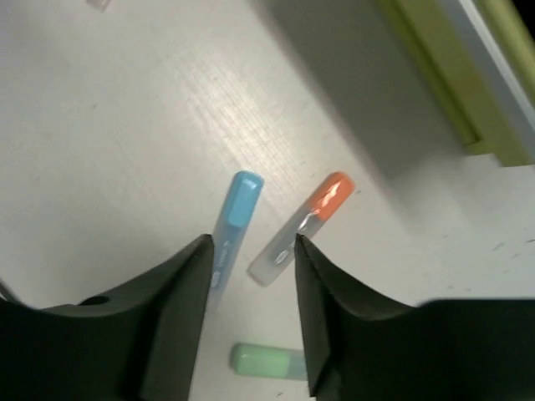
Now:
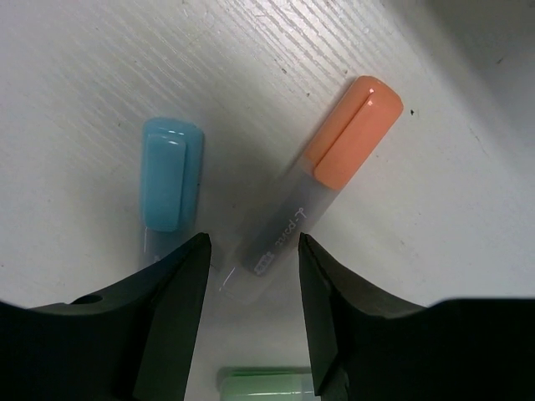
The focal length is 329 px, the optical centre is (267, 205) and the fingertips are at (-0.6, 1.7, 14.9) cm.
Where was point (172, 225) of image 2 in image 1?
[242, 222]
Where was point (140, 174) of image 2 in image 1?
[230, 195]
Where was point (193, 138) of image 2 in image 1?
[260, 183]
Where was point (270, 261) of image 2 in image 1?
[285, 256]
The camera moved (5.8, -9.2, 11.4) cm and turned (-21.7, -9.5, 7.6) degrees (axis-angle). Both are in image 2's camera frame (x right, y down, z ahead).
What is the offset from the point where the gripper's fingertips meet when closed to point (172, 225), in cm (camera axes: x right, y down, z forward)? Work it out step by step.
Same point in image 1: (242, 222)
Lens distortion: small
Without the rotation = (242, 222) rotated by (21.7, 9.5, -7.6) degrees = (291, 93)
Disparity in y = 93 - 225 = -132 px
Pixels from centre = 93 - 205 = -112 px
Depth = (focal length × move down - pixels from centre × move ahead) / disparity = (329 × (-9.2) - (-112) × 11.4) / (-132) = (-3026.8 - (-1276.8)) / (-132) = -1750 / (-132) = 13.3 cm
Right of the camera = (x - centre x) × depth / focal length = (172 - 267) × 13.3 / 329 = -3.8 cm
Down from the camera = (y - centre y) × depth / focal length = (225 - 205) × 13.3 / 329 = 0.8 cm
Offset = (right, down, depth) - fingertips = (-3.8, 0.8, 13.3) - (-0.6, 1.7, 14.9) = (-3.2, -0.9, -1.6) cm
Between the fingers? maybe
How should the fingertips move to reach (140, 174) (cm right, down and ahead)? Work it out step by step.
Same point in image 1: (230, 195)
Lens distortion: small
Without the rotation = (230, 195) rotated by (21.7, 9.5, -7.6) degrees = (274, 65)
Disparity in x = 274 - 140 = 134 px
Pixels from centre = 274 - 267 = 7 px
Depth = (focal length × move right - pixels from centre × move ahead) / disparity = (329 × 5.8 - 7 × 11.4) / 134 = (1908.2 - 79.8) / 134 = 1828.4 / 134 = 13.6 cm
Right of the camera = (x - centre x) × depth / focal length = (140 - 267) × 13.6 / 329 = -5.2 cm
Down from the camera = (y - centre y) × depth / focal length = (174 - 205) × 13.6 / 329 = -1.3 cm
Offset = (right, down, depth) - fingertips = (-5.2, -1.3, 13.6) - (-0.6, 1.7, 14.9) = (-4.6, -3.0, -1.3) cm
Between the fingers? no
